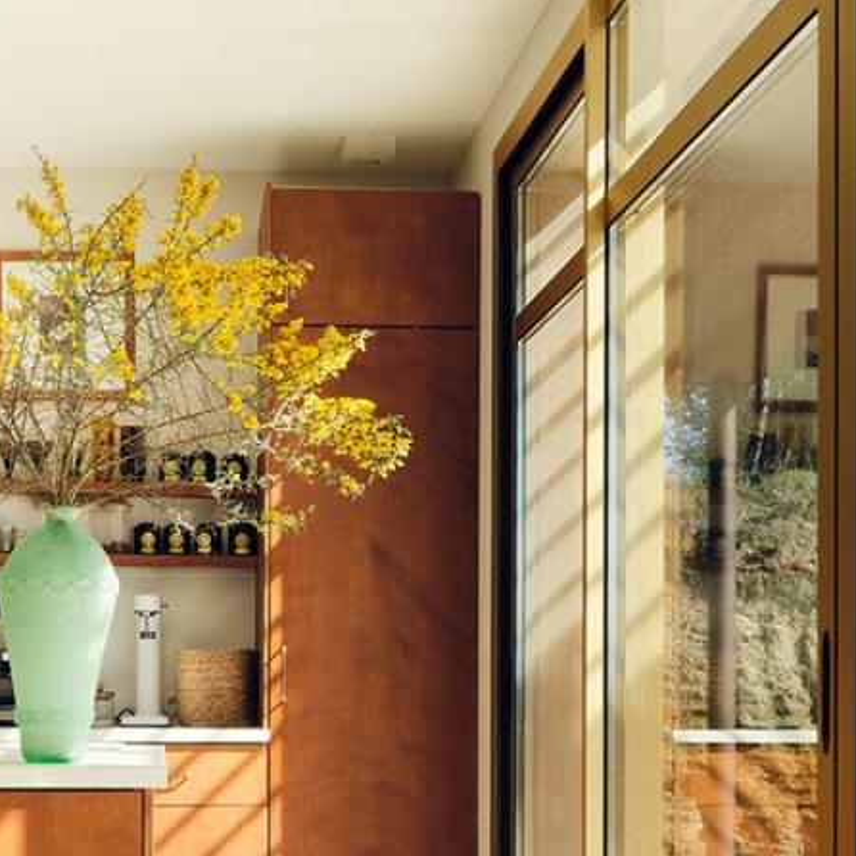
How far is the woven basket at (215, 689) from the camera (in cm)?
591.4
